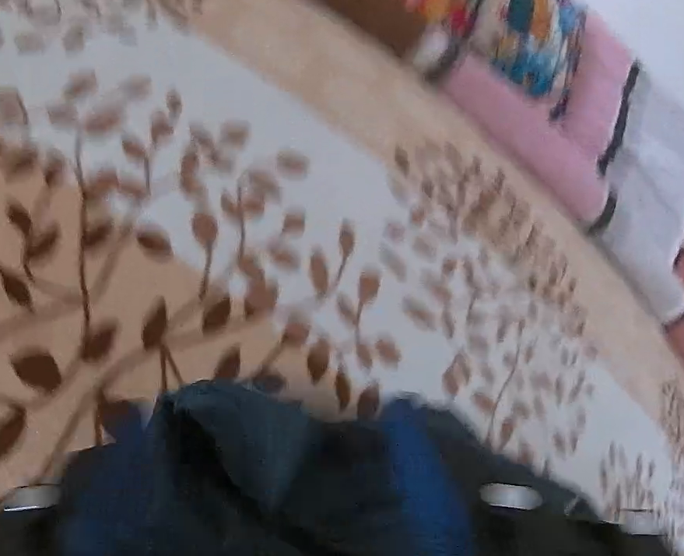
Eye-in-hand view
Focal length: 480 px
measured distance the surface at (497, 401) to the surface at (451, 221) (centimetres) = 19.5
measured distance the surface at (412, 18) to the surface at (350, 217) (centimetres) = 47.1
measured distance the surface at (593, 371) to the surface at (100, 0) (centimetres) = 68.7
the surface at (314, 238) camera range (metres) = 0.349
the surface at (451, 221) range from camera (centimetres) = 48.8
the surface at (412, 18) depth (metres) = 0.670
